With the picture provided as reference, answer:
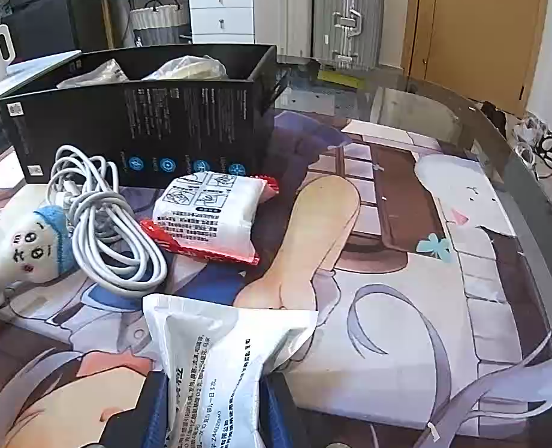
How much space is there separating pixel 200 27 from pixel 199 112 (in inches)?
77.26

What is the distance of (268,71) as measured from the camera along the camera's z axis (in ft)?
0.779

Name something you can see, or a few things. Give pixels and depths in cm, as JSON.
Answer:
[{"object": "printed mat", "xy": [407, 299], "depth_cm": 17.2}, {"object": "white printed pouch", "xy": [228, 377], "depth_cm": 11.1}]

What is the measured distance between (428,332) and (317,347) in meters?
0.056

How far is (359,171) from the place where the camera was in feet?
0.874

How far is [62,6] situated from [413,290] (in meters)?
2.442

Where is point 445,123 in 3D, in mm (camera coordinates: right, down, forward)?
(204, -126, 399)

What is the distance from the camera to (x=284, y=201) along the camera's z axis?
0.745 feet

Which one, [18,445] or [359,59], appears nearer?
[18,445]

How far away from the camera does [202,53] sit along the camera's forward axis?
0.281 metres

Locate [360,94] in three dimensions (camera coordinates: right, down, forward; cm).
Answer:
(11.3, -17.0, 45.1)

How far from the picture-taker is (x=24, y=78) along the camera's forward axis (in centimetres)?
95.0

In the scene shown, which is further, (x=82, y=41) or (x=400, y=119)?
(x=82, y=41)

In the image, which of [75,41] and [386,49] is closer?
[75,41]

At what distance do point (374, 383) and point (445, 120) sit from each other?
37.6 cm

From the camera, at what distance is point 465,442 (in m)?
0.115

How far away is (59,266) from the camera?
6.31 inches

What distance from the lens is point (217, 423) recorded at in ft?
0.315
